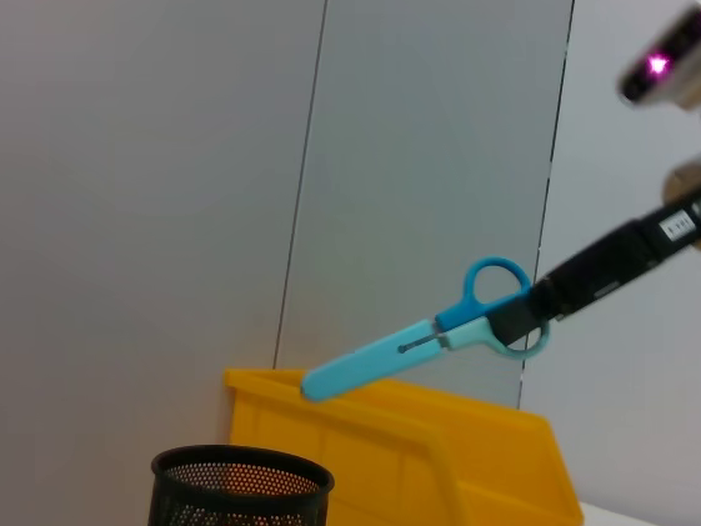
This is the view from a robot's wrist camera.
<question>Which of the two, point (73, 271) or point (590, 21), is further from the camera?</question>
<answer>Point (590, 21).</answer>
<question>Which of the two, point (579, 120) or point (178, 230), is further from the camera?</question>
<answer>Point (579, 120).</answer>
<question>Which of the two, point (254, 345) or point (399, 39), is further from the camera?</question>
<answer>Point (399, 39).</answer>
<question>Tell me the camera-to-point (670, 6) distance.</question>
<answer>32.6 inches.</answer>
